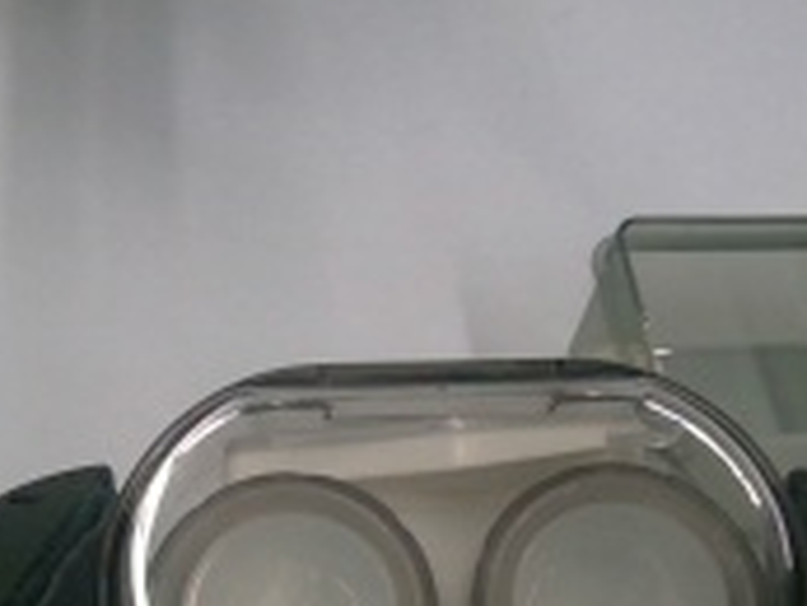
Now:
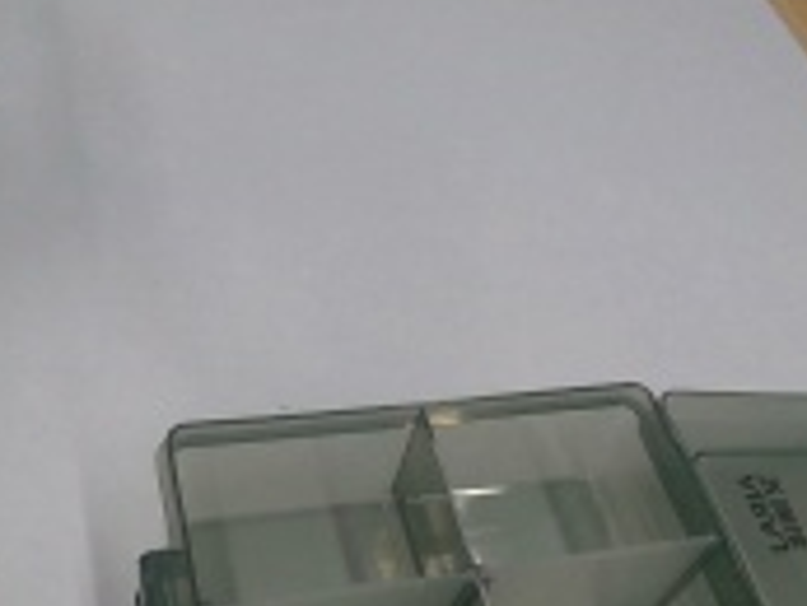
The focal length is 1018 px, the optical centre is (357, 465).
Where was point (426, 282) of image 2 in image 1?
out of view
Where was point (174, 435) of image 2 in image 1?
[626, 231]
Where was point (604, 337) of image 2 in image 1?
out of view
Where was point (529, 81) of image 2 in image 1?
out of view
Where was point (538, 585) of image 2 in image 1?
out of view
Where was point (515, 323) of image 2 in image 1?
out of view
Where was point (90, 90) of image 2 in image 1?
out of view
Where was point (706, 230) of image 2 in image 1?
out of view
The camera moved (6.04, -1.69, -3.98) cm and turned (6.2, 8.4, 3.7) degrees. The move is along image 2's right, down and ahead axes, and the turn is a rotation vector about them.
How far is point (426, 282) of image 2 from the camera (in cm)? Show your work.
Same point in image 1: out of view, so can't triangulate
Depth by eye ~ 33.9 cm
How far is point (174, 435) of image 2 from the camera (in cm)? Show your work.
Same point in image 1: (626, 231)
Lens distortion: small
Corrected for the turn = (626, 231) rotated by (-6.2, -8.4, -3.7) degrees = (456, 338)
Shift in x = 456 - 174 = 282 px
Pixels from centre = 456 - 357 = 99 px
Depth = (focal length * move right - pixels from centre * move ahead) / shift = (1018 * 6.04 - 99 * (-3.98)) / 282 = (6148.72 - (-394.02)) / 282 = 6542.74 / 282 = 23.2 cm
